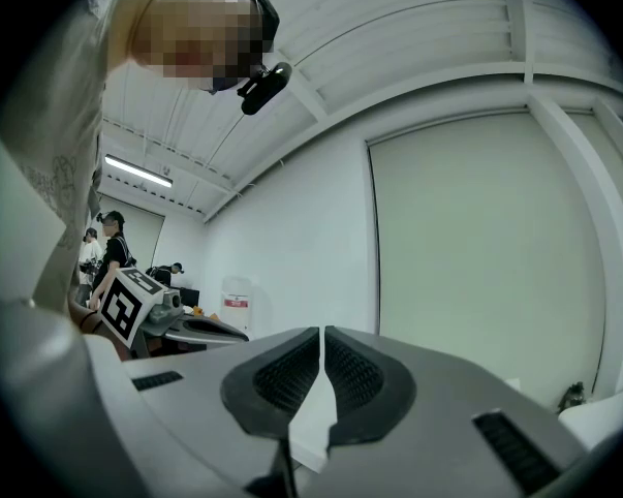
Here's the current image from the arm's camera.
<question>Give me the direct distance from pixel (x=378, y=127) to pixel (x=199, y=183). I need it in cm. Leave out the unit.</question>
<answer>296.4</answer>
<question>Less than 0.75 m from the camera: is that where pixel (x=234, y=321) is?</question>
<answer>no</answer>
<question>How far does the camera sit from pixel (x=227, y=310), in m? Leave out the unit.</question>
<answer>1.192</answer>
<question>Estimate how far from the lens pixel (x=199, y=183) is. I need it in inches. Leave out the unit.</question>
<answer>96.1</answer>
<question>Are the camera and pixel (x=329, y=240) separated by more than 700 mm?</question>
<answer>yes</answer>
